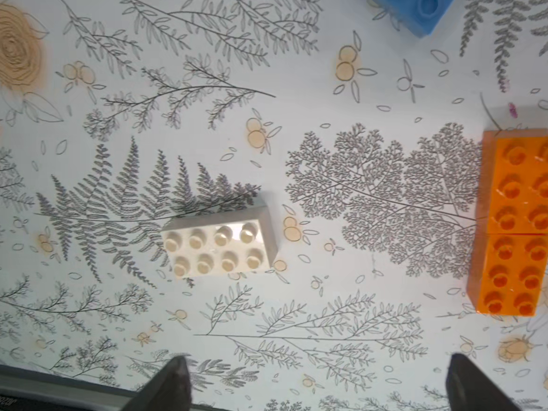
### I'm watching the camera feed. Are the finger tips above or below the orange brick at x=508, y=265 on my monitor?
below

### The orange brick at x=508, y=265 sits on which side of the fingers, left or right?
right

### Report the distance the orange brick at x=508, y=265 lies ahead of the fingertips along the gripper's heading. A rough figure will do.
0.07 metres

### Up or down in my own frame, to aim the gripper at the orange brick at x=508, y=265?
down

